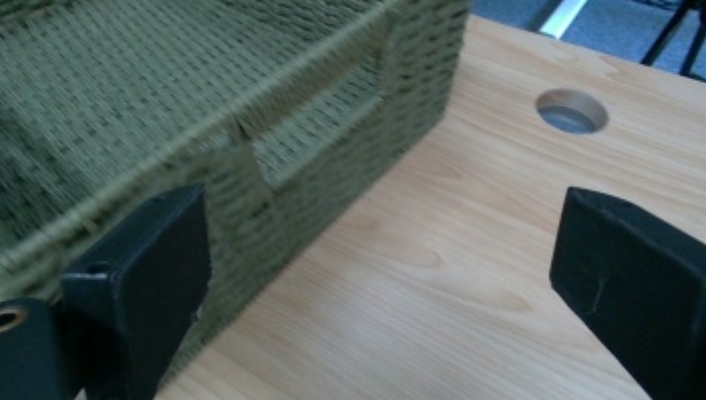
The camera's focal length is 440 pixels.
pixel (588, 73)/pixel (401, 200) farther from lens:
Pixel (588, 73)
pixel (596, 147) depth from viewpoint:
299 millimetres
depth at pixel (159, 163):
135 millimetres
